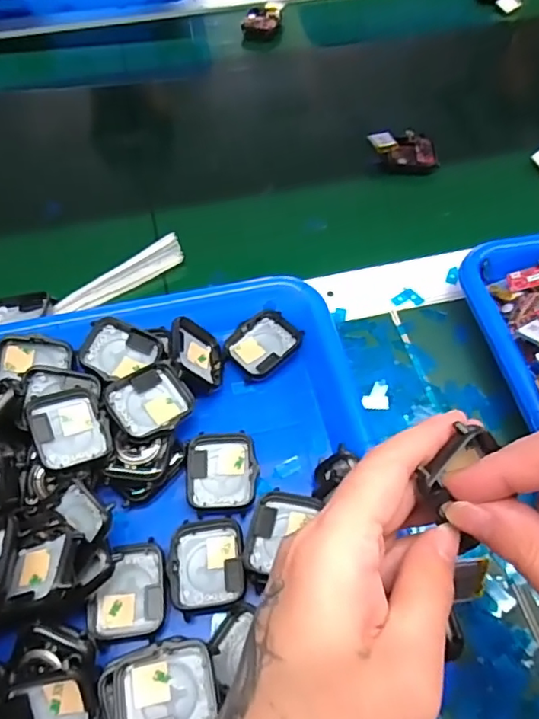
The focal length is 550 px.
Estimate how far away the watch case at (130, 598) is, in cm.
27.5
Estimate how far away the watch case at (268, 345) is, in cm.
34.9
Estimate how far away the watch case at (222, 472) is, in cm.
30.5
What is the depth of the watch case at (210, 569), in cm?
28.3
